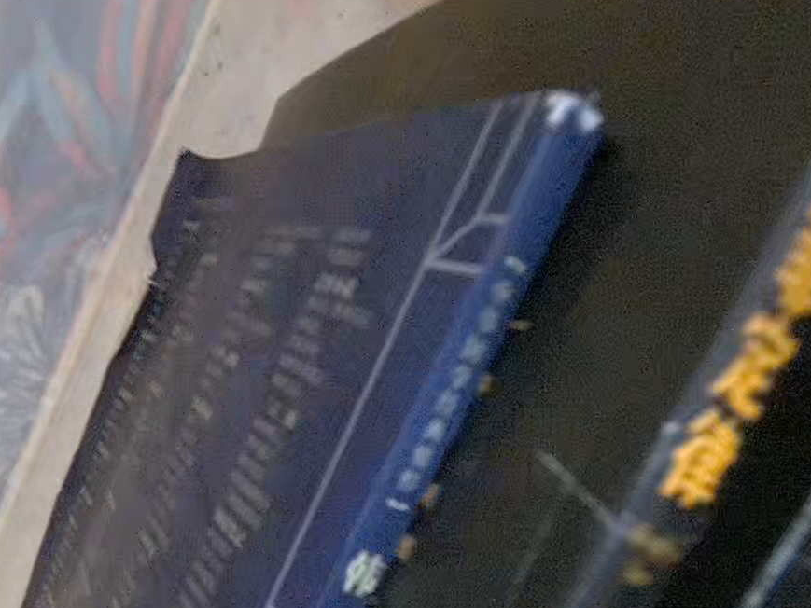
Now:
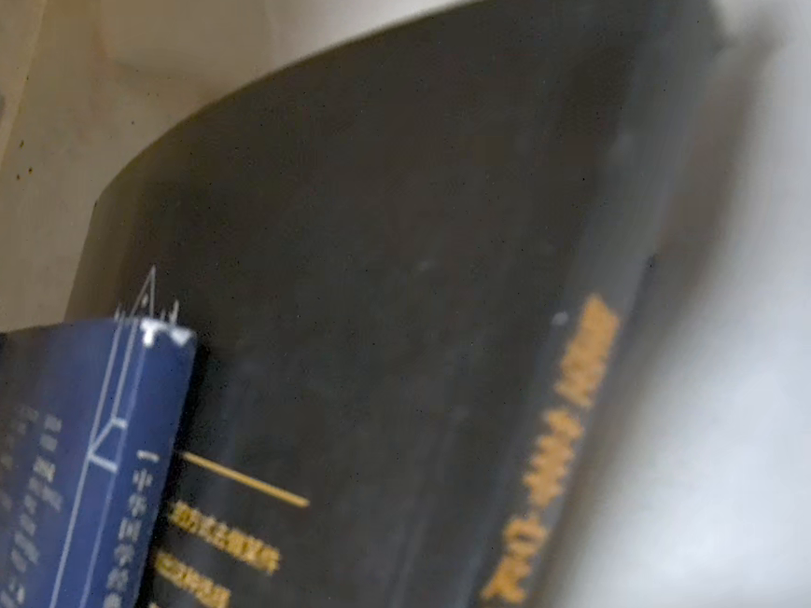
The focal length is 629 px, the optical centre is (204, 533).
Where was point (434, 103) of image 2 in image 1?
out of view
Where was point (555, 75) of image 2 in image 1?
out of view
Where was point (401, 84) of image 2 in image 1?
out of view
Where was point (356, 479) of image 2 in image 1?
moved
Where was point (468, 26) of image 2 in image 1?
out of view
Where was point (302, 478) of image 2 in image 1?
moved
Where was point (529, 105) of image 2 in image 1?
out of view
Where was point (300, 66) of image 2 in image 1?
out of view
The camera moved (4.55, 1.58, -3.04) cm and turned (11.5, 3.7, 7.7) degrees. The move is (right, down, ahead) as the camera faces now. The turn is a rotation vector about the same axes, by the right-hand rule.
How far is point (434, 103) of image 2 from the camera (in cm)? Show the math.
Same point in image 1: out of view, so can't triangulate
Depth by eye ≈ 6.4 cm
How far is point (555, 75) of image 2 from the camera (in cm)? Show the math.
Same point in image 1: out of view, so can't triangulate
Depth by eye ≈ 5.5 cm
